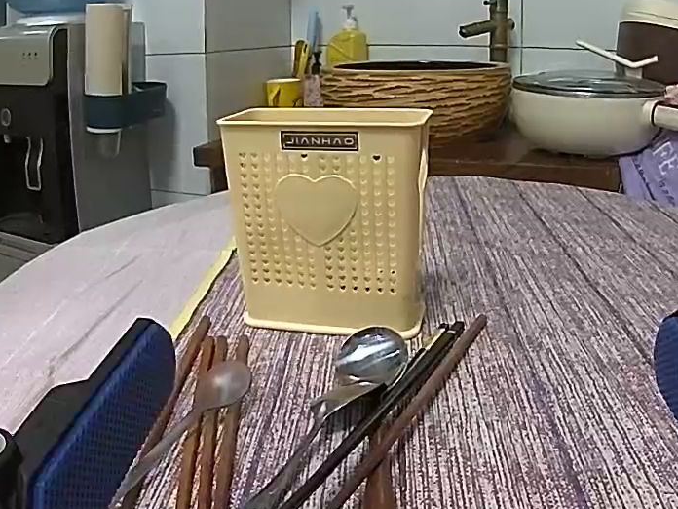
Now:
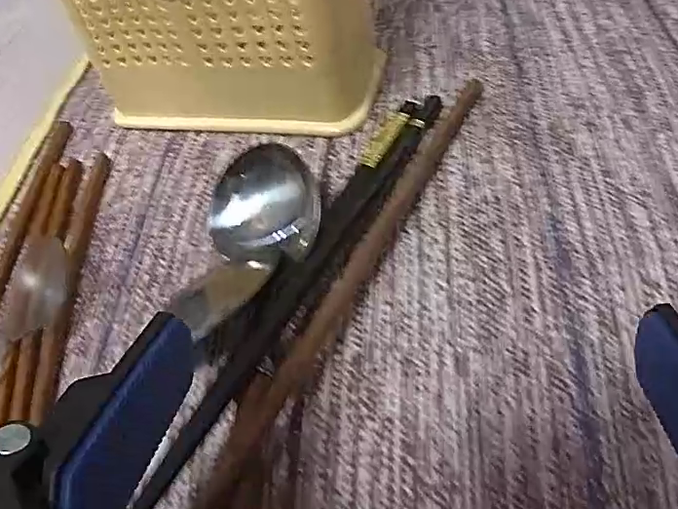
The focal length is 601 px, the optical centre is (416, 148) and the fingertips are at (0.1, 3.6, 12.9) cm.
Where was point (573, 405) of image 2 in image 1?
[552, 440]
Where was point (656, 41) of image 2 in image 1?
[590, 296]
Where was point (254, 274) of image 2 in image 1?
[365, 388]
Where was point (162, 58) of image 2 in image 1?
[297, 282]
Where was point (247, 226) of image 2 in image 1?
[369, 359]
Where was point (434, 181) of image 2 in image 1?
[464, 358]
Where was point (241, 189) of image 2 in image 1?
[363, 342]
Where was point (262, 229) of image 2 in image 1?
[377, 362]
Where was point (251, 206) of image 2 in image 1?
[371, 350]
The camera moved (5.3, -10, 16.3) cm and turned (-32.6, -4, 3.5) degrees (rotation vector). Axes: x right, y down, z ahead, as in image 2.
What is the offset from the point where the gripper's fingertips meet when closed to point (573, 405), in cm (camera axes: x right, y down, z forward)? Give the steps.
In image 1: (552, 440)
Lens distortion: too large to triangulate
Estimated depth ≈ 15.6 cm
Right of the camera ≈ 4.5 cm
Down from the camera ≈ 7.3 cm
Offset = (right, down, depth) − fingertips = (4.5, 7.3, 15.6) − (0.1, 3.6, 12.9) = (4.4, 3.7, 2.7) cm
If I closed now, would that point be between the fingertips? no
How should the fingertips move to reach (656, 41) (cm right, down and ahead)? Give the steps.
In image 1: (590, 296)
Lens distortion: too large to triangulate
Estimated depth ≈ 27.8 cm
Right of the camera ≈ 11.9 cm
Down from the camera ≈ -5.3 cm
Offset = (right, down, depth) − fingertips = (11.9, -5.3, 27.8) − (0.1, 3.6, 12.9) = (11.8, -8.9, 14.9) cm
If I closed now, would that point be between the fingertips? no
